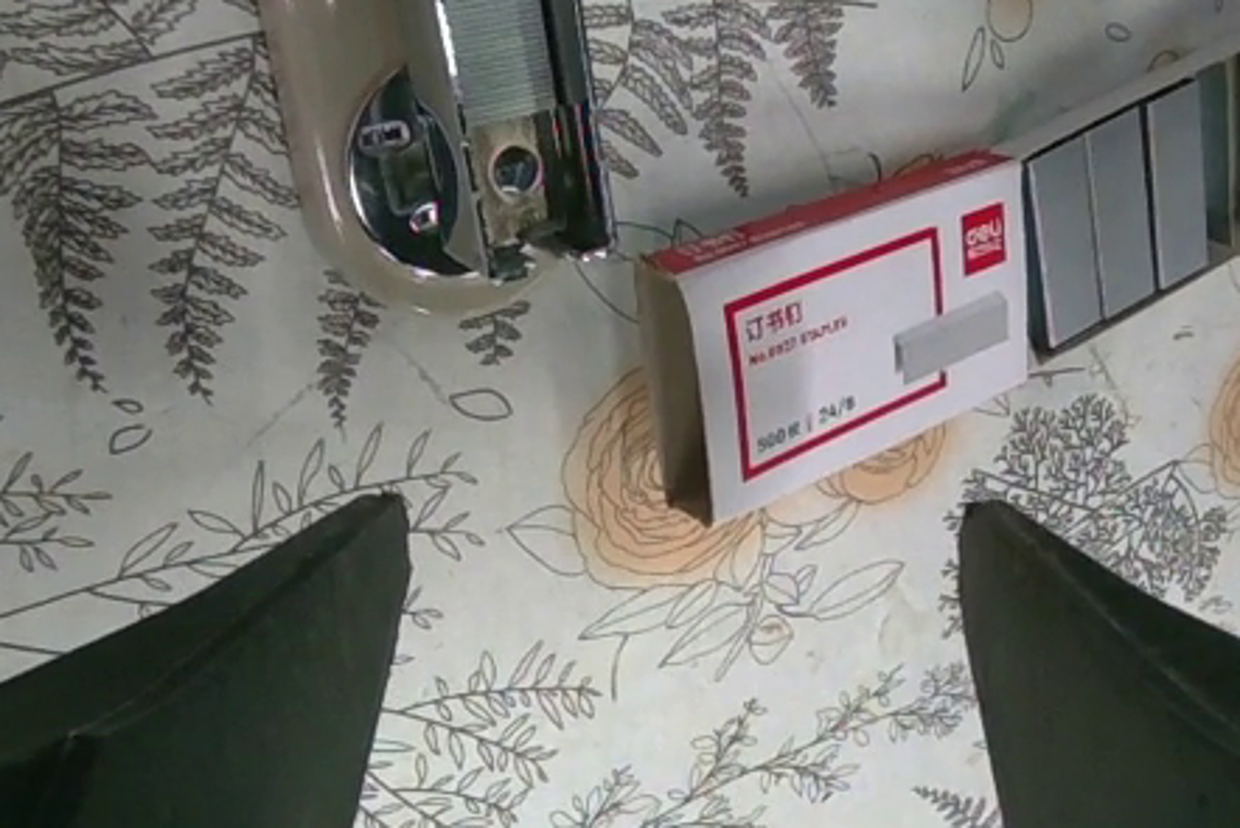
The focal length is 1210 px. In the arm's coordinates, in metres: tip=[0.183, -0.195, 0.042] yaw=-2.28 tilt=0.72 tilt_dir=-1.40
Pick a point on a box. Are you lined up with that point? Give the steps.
Box: at (831, 321)
Spot straight below the gripper: (567, 418)
Error right in the picture ≈ 0.034 m
Error up in the picture ≈ 0.015 m
Picture right, in the arm's axes = (cos(yaw), sin(yaw)) = (cos(-2.28), sin(-2.28)) = (-0.651, -0.759)
Picture up, in the arm's axes = (-sin(yaw), cos(yaw)) = (0.759, -0.651)
Move = error right * picture right + error up * picture up = 0.034 * (-0.651, -0.759) + 0.015 * (0.759, -0.651) = (-0.011, -0.036) m
Target = tip + move = (0.183, -0.195) + (-0.011, -0.036) = (0.172, -0.231) m
Length of the move = sqrt((-0.011)^2 + (-0.036)^2) = 0.038 m
Lined up (within 0.02 m)? 0.038 >= 0.02, so no
